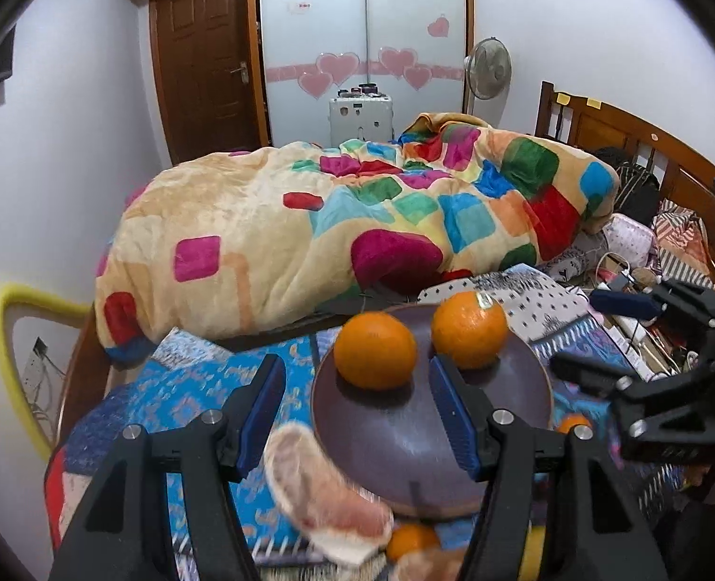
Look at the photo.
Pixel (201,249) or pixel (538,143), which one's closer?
pixel (201,249)

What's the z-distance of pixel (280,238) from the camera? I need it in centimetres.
approx. 47 cm

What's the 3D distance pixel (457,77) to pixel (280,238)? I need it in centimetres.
approx. 207 cm

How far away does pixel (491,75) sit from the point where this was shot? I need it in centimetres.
approx. 121 cm

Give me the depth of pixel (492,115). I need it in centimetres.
approx. 158 cm

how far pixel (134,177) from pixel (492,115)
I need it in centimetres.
approx. 258 cm

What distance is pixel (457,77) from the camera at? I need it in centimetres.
approx. 162 cm

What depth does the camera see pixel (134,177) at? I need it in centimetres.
approx. 153 cm

